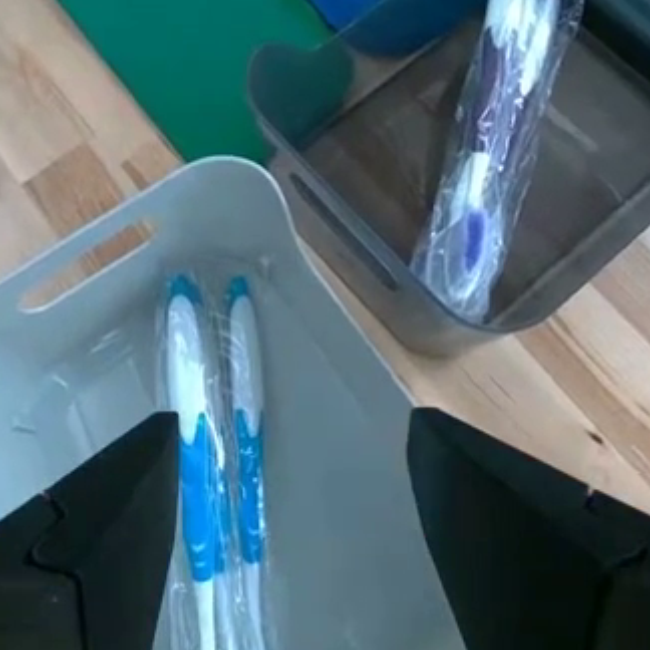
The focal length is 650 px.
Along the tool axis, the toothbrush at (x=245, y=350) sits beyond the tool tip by 0.153 metres.
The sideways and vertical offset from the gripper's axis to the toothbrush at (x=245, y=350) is 0.010 metres left and 0.051 metres down.
